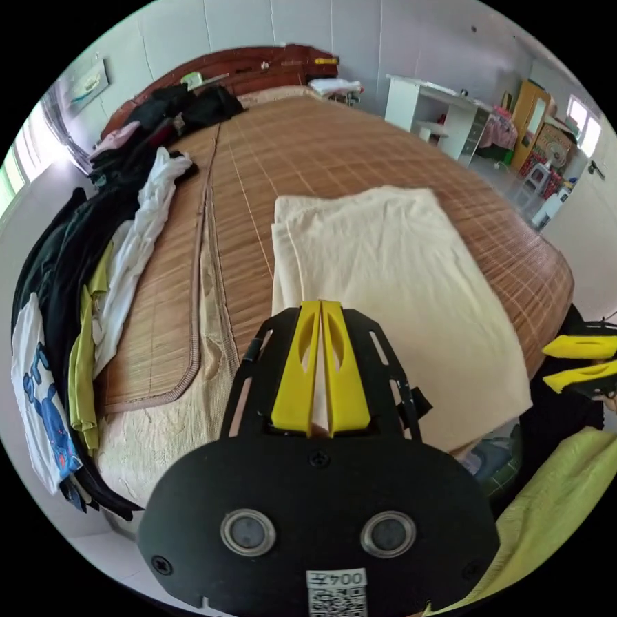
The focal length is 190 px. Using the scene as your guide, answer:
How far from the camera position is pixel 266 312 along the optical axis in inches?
13.09

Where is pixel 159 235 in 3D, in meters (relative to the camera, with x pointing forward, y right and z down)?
(0.472, -0.458, -0.219)

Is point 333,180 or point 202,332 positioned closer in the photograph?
point 202,332

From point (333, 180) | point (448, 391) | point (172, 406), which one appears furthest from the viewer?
point (333, 180)

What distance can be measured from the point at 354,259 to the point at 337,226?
9.4cm

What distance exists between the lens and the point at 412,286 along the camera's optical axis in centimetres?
30.1

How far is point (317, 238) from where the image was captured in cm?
37.1

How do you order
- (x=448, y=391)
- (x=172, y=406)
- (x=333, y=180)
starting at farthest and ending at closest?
(x=333, y=180), (x=172, y=406), (x=448, y=391)

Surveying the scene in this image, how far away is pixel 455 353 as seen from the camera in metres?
0.226

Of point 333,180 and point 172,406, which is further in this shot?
point 333,180

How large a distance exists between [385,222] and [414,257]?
0.107 metres

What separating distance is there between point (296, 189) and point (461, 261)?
44.6cm

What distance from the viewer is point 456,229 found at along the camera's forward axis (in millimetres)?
389

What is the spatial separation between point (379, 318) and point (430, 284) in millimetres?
122

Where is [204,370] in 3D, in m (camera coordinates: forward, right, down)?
(0.286, -0.172, 0.100)

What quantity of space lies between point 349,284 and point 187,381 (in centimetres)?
31.7

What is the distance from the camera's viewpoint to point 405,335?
0.256 m

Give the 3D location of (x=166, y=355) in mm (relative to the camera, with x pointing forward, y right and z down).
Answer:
(308, -271, 89)

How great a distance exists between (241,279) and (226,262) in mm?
64

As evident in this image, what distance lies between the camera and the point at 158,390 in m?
0.273

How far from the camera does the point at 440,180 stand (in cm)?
49.1

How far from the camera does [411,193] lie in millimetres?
408

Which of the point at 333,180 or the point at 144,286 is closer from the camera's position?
the point at 144,286
